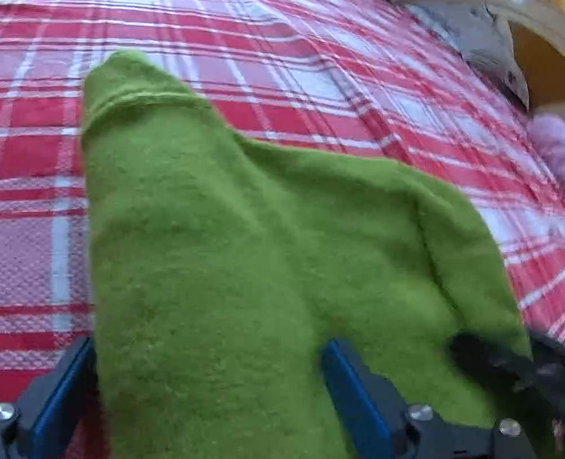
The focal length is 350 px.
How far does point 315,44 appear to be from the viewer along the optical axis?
1.198 feet

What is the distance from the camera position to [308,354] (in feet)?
0.33

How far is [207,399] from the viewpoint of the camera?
70 millimetres

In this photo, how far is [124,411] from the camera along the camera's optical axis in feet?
0.22

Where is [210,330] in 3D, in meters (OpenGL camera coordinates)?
(-0.017, -0.024, -0.080)

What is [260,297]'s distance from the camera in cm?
9.4

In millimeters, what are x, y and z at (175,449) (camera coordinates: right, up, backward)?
(-21, -49, -63)

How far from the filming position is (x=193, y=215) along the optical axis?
9.5cm

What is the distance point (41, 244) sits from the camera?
0.11m

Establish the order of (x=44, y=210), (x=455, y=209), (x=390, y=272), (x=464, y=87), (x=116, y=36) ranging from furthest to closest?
(x=464, y=87)
(x=116, y=36)
(x=455, y=209)
(x=390, y=272)
(x=44, y=210)

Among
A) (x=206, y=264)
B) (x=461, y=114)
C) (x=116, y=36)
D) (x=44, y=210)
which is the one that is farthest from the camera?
(x=461, y=114)

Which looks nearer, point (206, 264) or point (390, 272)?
point (206, 264)

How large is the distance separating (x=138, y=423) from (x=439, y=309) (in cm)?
12.7

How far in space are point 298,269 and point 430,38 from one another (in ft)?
3.85

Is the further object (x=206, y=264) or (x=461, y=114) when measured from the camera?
(x=461, y=114)

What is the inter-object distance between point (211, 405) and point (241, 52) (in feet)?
0.94

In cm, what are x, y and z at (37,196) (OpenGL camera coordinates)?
(-9.9, 1.5, -11.7)

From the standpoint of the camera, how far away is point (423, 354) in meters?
0.12

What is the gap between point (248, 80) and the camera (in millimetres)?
248

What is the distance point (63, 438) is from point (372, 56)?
514mm

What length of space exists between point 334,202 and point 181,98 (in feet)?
0.25

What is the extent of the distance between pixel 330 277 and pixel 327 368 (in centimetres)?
3.8

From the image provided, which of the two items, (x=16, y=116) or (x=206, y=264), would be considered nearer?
(x=206, y=264)
